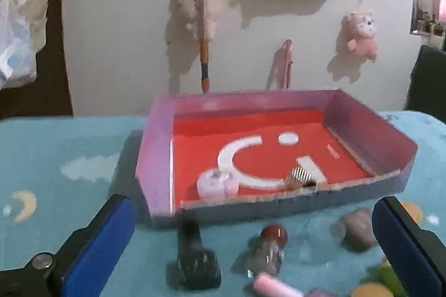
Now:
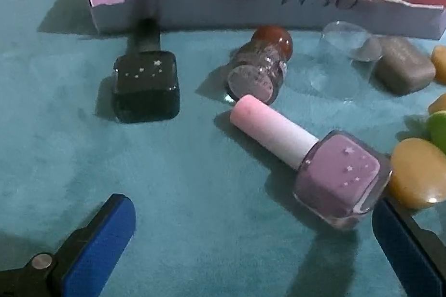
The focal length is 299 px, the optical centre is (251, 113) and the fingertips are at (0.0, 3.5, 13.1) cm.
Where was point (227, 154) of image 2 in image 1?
out of view
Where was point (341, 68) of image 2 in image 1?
[322, 240]
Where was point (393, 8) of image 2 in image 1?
[358, 187]
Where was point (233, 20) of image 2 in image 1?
[247, 215]
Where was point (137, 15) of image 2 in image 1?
[181, 218]
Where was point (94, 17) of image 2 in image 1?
[153, 221]
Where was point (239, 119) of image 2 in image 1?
[258, 290]
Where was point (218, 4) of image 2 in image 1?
[236, 211]
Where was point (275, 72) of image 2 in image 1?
[276, 259]
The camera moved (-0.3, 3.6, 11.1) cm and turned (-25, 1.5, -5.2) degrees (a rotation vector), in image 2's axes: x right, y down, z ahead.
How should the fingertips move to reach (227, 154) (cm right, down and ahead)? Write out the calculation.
In image 1: out of view, so can't triangulate
Estimated depth ≈ 13.7 cm
Right of the camera = (x - centre x) · depth / focal length = (227 - 251) · 13.7 / 299 = -1.1 cm
Down from the camera = (y - centre y) · depth / focal length = (154 - 113) · 13.7 / 299 = 1.9 cm
From the fingertips = (right, down, depth) - fingertips = (-1.1, 1.9, 13.7) - (0.0, 3.5, 13.1) = (-1.1, -1.6, 0.6) cm
Between the fingers? maybe
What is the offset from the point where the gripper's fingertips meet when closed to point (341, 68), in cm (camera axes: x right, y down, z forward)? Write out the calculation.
In image 1: (322, 240)
Lens distortion: too large to triangulate
Estimated depth ≈ 16.0 cm
Right of the camera ≈ 5.0 cm
Down from the camera ≈ -2.5 cm
From the fingertips = (right, down, depth) - fingertips = (5.0, -2.5, 16.0) - (0.0, 3.5, 13.1) = (5.0, -6.0, 2.9) cm
Between the fingers? no
